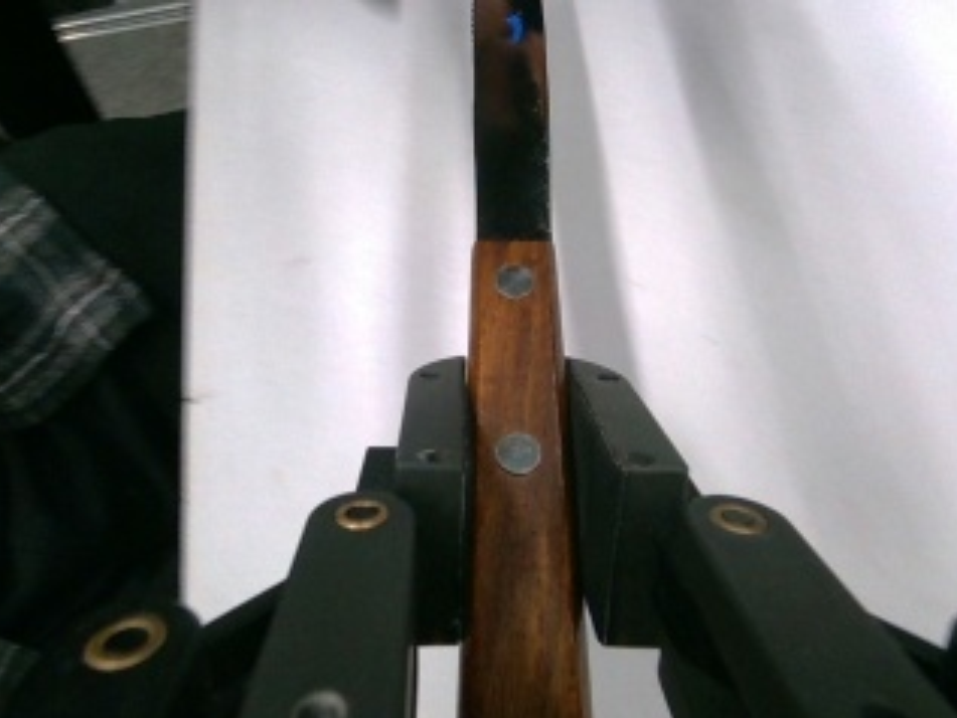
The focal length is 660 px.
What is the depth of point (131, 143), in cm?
26.9
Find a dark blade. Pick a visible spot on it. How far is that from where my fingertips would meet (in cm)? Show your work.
Where the fingertips would meet: pixel (498, 400), depth ~ 11.2 cm
Dark blade: pixel (511, 88), depth ~ 10.5 cm
Forward = object depth - fingertip depth = 10.5 - 11.2 = -0.7 cm
Right of the fingertips ~ 0.2 cm
Down from the fingertips ~ -5.0 cm
Distance = sqrt(forward**2 + right**2 + down**2) = sqrt((-0.7)**2 + 0.2**2 + (-5.0)**2) = 5.1 cm
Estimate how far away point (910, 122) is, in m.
0.174
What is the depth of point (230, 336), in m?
0.170
